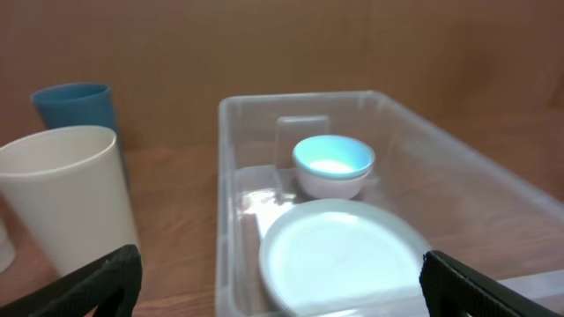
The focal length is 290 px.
Prompt: Is the gripper more to the left than the blue cup is? (yes/no)
Response: no

Prompt: from the fingertips, is the container at x=485, y=217 under 400mm away
(yes/no)
Response: yes

Prompt: State whether the small light-blue round bowl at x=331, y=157 appears left or right of the gripper.
Response: To line up with the small light-blue round bowl, the gripper must shift right.

